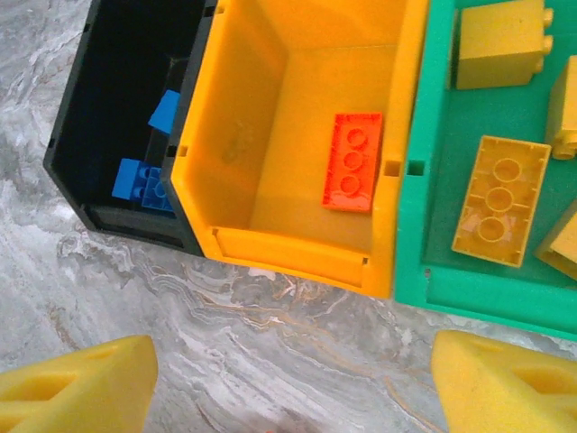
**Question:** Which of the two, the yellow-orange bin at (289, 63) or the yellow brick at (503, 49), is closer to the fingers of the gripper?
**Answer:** The yellow brick

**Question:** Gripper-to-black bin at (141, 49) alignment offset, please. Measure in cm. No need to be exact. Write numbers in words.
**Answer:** Twelve centimetres left; seven centimetres up

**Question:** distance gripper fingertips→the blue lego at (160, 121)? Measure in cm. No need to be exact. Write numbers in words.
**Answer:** Twenty-three centimetres

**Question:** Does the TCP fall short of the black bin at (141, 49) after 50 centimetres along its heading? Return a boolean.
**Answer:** False

